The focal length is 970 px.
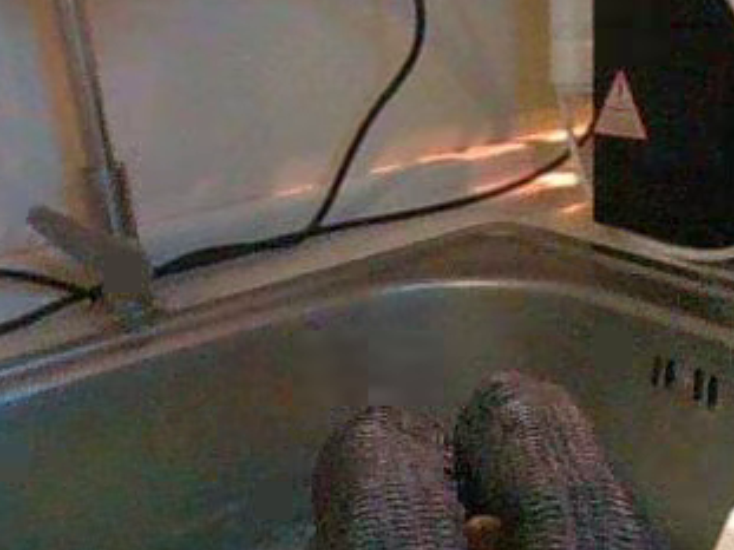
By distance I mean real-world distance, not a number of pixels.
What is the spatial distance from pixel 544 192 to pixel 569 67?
10.6 cm

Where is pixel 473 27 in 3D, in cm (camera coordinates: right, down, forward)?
(7.7, -17.8, 71.2)

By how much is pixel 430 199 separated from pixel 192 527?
29.7 cm

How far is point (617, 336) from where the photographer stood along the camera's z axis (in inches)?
21.07

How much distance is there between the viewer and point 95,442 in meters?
0.51

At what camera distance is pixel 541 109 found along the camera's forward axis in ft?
2.50

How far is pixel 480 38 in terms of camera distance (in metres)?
0.72

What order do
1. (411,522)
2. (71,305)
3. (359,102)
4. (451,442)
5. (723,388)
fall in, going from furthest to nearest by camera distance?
(359,102) > (71,305) > (723,388) > (451,442) > (411,522)

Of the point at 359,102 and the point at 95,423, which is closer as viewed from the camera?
the point at 95,423

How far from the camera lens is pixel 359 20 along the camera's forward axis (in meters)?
0.65

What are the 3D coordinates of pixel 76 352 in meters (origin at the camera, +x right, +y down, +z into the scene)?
(-0.157, 0.043, 0.517)

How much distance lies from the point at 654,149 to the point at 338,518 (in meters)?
0.55

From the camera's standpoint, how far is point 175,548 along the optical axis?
0.55 metres

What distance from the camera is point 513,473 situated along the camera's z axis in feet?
0.27

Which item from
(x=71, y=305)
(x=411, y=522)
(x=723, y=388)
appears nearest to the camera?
(x=411, y=522)

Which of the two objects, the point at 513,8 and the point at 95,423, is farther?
the point at 513,8

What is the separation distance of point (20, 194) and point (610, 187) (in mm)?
359

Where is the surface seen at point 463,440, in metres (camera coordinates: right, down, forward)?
(0.010, 0.017, 0.095)

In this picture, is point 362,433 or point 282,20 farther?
point 282,20

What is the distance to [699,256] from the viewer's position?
0.56m

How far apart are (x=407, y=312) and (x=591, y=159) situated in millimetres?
165

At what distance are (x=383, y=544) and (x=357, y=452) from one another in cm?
1.5

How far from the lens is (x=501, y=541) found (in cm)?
7.7
